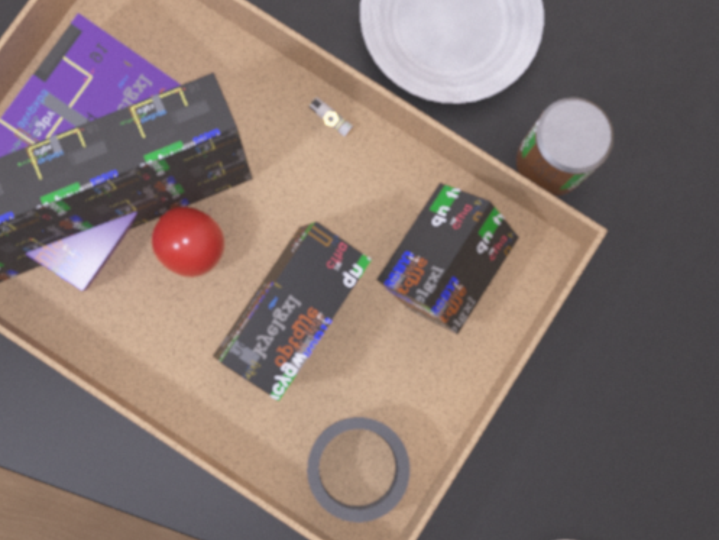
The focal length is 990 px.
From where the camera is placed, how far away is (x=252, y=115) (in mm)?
1046

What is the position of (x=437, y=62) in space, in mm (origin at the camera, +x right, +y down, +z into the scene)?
(83, -221, 1061)

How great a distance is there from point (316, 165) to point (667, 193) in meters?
0.37

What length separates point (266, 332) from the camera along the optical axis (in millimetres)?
912

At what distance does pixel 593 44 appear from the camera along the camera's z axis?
3.524 feet

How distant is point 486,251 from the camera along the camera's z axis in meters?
0.96

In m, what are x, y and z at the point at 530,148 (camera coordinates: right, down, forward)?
(0.168, -0.120, 0.977)

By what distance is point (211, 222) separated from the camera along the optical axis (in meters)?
0.97

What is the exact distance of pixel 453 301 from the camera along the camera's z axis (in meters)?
0.95

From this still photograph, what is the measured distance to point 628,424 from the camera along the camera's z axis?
101.6cm

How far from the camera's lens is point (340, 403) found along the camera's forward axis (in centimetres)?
100.6

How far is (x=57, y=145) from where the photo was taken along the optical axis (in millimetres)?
839

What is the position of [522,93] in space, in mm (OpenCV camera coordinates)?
(175, -189, 1063)
